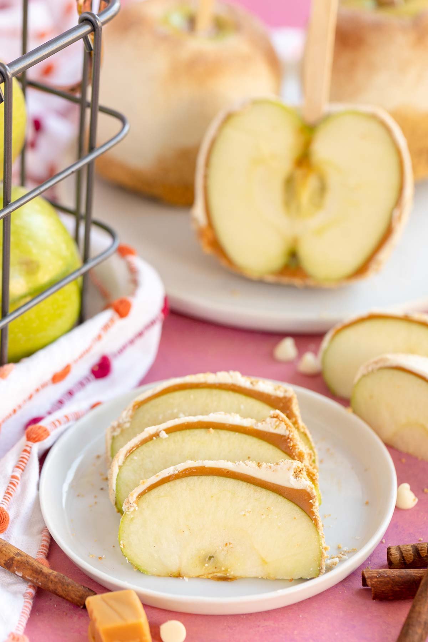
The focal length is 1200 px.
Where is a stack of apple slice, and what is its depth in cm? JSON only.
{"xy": [216, 480], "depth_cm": 42.2}
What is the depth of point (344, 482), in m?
0.477
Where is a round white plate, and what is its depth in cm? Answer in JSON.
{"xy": [340, 512], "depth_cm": 46.1}
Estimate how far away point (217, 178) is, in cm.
60.8
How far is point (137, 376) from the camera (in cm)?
54.3
